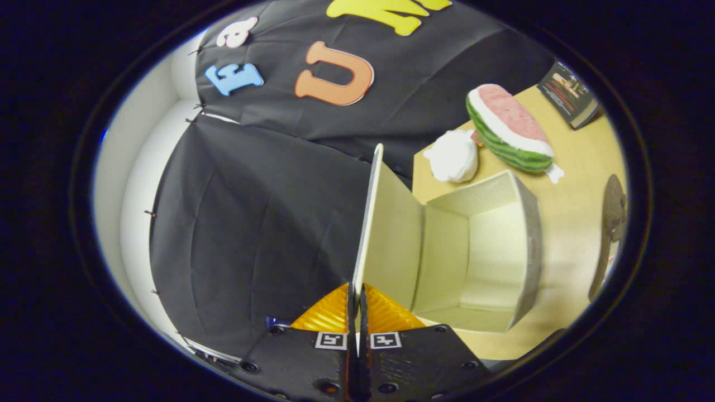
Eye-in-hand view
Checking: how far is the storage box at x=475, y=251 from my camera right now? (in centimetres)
About 34.7 centimetres

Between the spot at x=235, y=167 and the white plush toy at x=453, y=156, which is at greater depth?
The spot at x=235, y=167

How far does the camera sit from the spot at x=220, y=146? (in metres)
About 0.811 metres

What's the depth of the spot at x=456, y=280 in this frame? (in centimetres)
About 32.3 centimetres

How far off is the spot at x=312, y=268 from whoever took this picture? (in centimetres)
About 88.2 centimetres

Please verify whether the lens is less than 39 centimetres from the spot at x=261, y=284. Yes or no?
No

